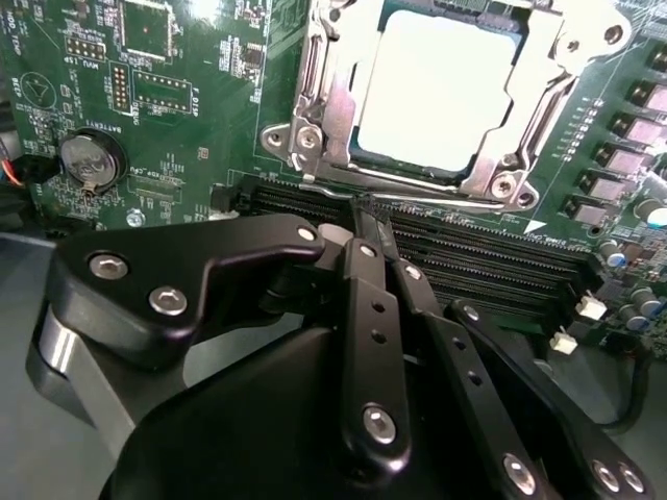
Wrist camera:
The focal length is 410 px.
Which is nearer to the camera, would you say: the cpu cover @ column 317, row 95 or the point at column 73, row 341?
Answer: point at column 73, row 341
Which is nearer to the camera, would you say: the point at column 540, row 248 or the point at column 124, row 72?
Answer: point at column 124, row 72
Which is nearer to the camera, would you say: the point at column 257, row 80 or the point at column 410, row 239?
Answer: point at column 257, row 80
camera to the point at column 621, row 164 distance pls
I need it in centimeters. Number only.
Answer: 13.4
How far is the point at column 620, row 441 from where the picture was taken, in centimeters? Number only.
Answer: 15.5
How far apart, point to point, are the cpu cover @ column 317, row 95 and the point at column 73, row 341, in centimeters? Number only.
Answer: 9.7
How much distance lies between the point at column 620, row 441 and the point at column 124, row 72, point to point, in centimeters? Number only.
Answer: 22.4
